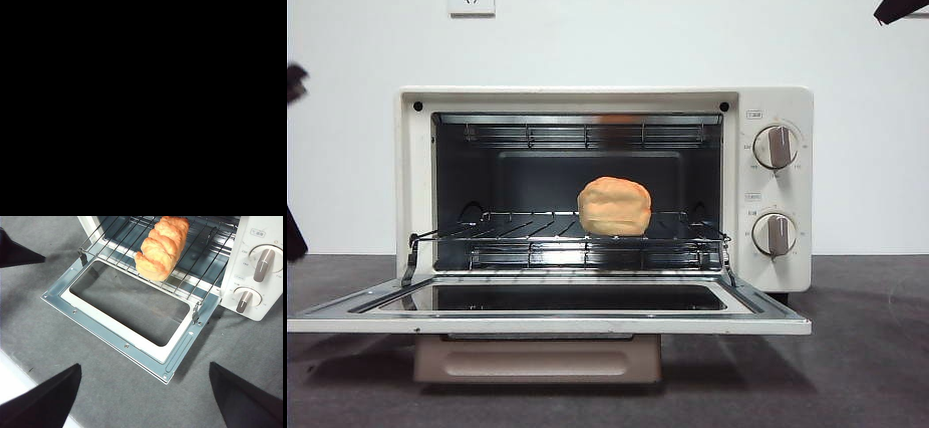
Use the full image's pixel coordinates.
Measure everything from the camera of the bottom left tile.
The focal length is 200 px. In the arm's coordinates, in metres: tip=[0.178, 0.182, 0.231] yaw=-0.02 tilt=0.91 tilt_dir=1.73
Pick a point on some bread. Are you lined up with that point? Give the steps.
Bread: at (161, 247)
Spot straight below the gripper: (175, 408)
Error right in the image ≈ 0.005 m, after correcting for the viewing angle (in raw pixels, the point is left of the landing spot)
Error up in the image ≈ 0.199 m
Image right, in the arm's axes = (cos(yaw), sin(yaw)) = (cos(-0.02), sin(-0.02)) = (1.000, -0.020)
Image up, in the arm's axes = (-sin(yaw), cos(yaw)) = (0.020, 1.000)
Move = error right × image right + error up × image up = 0.005 × (1.000, -0.020) + 0.199 × (0.020, 1.000) = (0.009, 0.199) m
Goal = tip + move = (0.178, 0.182) + (0.009, 0.199) = (0.187, 0.381) m
Length of the move = √(0.009² + 0.199²) = 0.199 m
Lined up (within 0.02 m)? 0.199 ≥ 0.02, so no
